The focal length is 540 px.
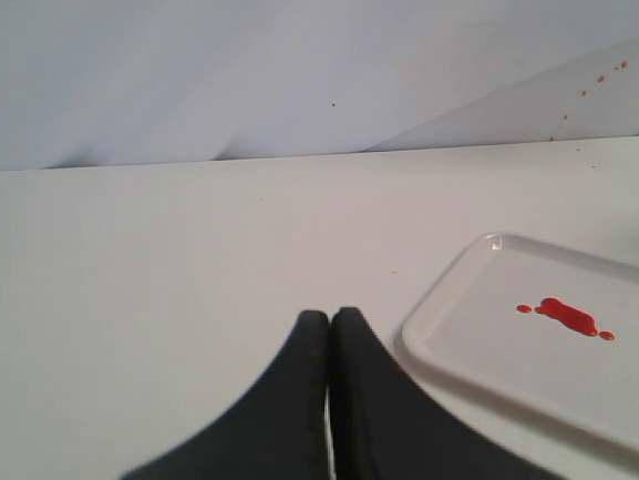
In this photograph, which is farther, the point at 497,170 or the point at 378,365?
the point at 497,170

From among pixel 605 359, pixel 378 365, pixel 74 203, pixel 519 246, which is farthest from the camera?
pixel 74 203

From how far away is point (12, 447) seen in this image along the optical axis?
1.151 ft

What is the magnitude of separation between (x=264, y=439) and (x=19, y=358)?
422 millimetres

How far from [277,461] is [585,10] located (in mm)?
722

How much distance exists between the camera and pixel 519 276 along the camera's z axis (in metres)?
0.464

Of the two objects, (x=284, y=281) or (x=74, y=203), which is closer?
(x=284, y=281)

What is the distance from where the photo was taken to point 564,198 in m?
0.577

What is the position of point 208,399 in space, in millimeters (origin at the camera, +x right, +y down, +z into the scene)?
(-74, 107, 372)

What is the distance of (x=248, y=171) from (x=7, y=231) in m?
0.282

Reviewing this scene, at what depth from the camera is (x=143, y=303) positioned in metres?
0.473

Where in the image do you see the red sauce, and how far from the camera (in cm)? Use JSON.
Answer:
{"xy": [568, 317], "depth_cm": 41.6}

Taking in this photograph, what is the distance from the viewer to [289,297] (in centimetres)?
46.3

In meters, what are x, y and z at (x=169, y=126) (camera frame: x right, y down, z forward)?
(-0.202, -0.153, 0.738)

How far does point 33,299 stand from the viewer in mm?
490

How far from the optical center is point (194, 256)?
0.534m

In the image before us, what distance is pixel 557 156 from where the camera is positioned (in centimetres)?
67.0

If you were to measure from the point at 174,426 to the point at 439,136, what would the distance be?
0.529 metres

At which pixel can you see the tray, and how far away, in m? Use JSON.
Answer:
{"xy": [472, 350], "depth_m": 0.394}
